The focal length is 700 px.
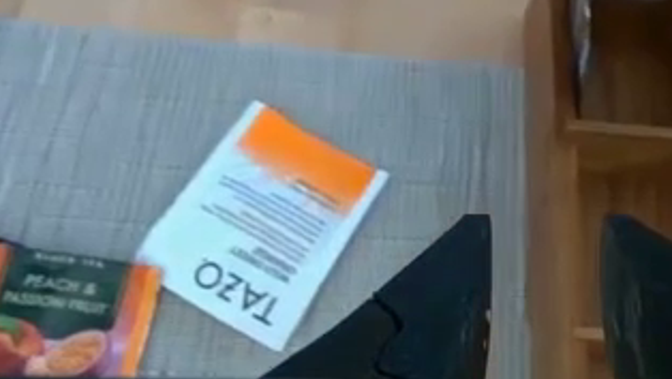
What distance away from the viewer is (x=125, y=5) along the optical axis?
327mm

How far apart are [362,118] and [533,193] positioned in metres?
0.08

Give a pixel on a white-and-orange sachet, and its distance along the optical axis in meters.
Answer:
(264, 221), 0.286 meters

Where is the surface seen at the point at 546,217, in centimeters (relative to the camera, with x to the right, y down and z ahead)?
(8.0, 1.1, 25.6)

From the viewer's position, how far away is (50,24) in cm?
32.4

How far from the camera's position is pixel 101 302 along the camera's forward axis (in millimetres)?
276

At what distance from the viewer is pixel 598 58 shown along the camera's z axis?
0.30m

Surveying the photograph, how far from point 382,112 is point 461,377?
24.2 centimetres

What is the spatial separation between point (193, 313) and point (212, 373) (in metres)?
0.02

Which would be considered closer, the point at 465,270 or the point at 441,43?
the point at 465,270

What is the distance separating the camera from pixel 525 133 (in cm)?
30.1

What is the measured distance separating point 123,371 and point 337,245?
0.284 feet

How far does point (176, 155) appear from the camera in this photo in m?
0.30

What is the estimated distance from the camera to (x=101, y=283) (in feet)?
0.91

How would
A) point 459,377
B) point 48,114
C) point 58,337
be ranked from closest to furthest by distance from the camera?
1. point 459,377
2. point 58,337
3. point 48,114

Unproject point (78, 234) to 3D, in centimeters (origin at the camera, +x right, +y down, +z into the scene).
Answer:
(-9.6, 1.6, 29.0)

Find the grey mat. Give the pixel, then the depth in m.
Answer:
(99, 131), 0.305 m

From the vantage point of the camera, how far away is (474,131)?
0.988 feet

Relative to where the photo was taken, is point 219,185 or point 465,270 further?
point 219,185
